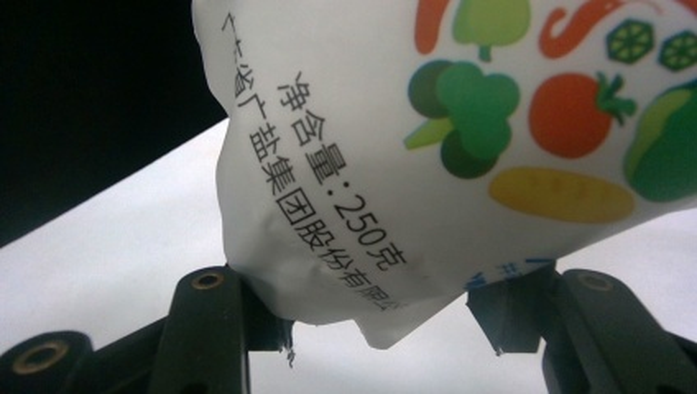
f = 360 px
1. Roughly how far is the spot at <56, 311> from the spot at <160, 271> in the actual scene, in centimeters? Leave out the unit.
6.5
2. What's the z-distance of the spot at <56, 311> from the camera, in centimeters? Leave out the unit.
22.6
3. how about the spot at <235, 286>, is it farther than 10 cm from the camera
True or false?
false
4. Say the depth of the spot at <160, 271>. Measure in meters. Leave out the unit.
0.238
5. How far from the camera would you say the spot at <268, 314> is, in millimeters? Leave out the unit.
80
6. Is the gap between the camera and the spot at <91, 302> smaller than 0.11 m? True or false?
false
